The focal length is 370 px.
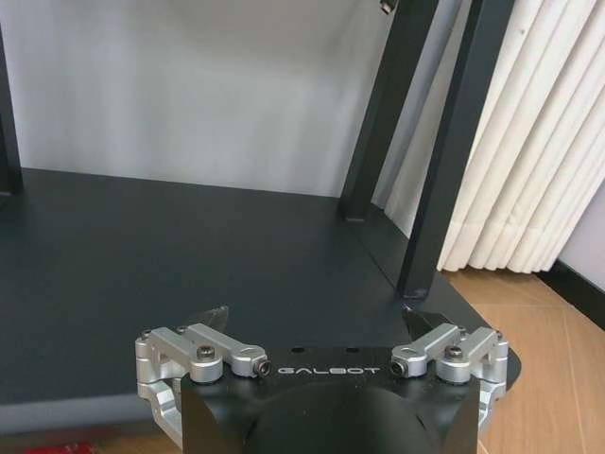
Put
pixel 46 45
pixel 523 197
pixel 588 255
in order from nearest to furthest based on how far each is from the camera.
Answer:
pixel 46 45 → pixel 523 197 → pixel 588 255

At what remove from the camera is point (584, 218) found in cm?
73.2

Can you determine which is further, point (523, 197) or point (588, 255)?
point (588, 255)

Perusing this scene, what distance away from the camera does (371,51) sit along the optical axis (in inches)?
24.02

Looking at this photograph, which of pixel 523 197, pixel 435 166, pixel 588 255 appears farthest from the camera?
pixel 588 255

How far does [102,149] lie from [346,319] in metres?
0.474

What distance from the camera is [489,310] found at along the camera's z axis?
2.147 ft

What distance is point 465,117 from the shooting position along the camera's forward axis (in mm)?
398

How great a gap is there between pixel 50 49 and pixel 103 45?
70 mm

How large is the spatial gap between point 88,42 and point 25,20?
0.075 m

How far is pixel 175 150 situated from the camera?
62.5 centimetres

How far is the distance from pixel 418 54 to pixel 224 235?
372 mm

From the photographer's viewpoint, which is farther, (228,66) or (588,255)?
(588,255)

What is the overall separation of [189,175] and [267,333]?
1.243 feet

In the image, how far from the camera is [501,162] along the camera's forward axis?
59.1 cm

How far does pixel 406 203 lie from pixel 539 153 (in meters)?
0.226

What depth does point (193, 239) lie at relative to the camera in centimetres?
48.5

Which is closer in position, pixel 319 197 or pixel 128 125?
pixel 128 125

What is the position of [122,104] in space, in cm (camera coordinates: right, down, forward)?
(-27.3, -19.5, 57.1)

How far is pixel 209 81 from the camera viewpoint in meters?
0.582

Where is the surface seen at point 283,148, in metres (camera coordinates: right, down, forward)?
(-0.027, -0.145, 0.664)

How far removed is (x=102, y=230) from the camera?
1.496 feet

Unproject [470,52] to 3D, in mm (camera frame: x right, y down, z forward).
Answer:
(176, -181, 374)
